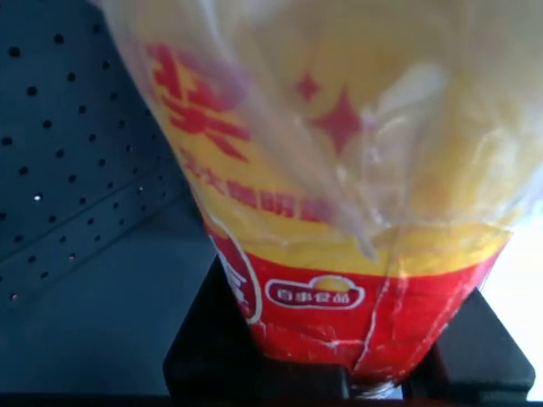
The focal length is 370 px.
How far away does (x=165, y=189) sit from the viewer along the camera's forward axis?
0.392 metres

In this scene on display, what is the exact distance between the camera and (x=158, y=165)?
1.204 ft

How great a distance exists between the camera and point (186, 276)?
0.368 meters

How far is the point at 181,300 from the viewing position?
0.355 m
